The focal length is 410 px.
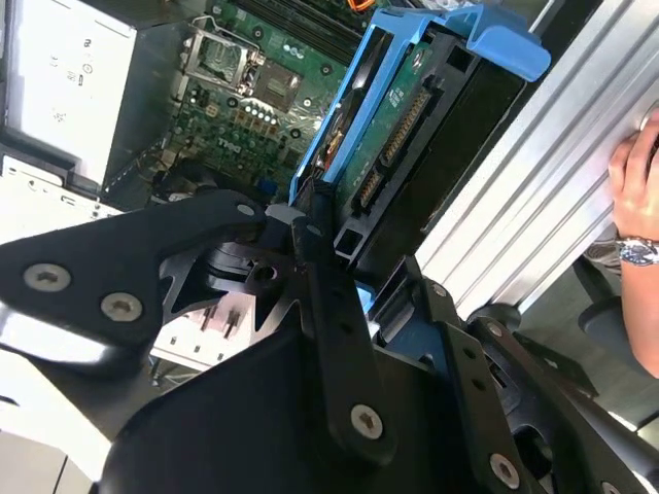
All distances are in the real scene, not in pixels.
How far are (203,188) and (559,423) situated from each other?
356 millimetres

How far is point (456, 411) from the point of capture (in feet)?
0.252

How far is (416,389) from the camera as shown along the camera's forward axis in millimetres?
84

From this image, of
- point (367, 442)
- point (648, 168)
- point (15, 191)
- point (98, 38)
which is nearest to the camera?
point (367, 442)

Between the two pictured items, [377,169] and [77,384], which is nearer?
[77,384]

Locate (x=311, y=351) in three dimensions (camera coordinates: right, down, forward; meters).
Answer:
(-0.003, 0.020, 0.076)

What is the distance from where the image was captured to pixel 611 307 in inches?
25.49

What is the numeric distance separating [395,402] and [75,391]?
55 mm

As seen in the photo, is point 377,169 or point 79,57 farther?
point 79,57

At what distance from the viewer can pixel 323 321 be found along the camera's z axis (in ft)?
0.264

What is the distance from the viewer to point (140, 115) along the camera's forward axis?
35.5 centimetres

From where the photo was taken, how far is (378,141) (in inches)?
5.41

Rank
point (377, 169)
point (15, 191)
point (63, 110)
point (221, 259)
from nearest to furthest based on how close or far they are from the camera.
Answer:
point (221, 259), point (377, 169), point (63, 110), point (15, 191)

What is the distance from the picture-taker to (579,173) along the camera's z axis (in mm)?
490

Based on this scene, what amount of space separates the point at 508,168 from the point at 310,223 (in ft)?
1.432

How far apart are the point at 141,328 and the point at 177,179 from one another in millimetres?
338

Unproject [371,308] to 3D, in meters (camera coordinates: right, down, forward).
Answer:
(0.014, 0.021, 0.134)

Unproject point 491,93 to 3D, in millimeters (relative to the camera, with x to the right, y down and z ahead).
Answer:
(46, -42, 113)

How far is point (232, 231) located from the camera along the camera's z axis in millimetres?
101

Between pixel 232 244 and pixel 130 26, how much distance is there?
0.819 ft

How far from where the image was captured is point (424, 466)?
69 mm

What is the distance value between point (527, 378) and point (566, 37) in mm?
247

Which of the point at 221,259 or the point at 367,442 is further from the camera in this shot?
the point at 221,259
